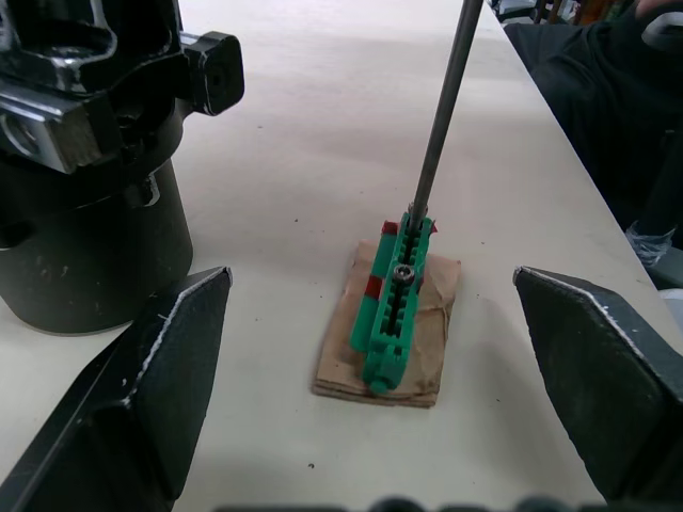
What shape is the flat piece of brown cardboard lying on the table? Rectangular
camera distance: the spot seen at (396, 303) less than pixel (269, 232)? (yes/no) yes
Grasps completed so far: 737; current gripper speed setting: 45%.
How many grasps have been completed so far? 737 grasps
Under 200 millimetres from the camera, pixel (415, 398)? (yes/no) yes
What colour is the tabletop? The tabletop is off-white.
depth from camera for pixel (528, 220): approx. 142 millimetres
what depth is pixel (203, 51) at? approx. 70 millimetres
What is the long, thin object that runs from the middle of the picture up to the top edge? It is a thin, dark metal rod.
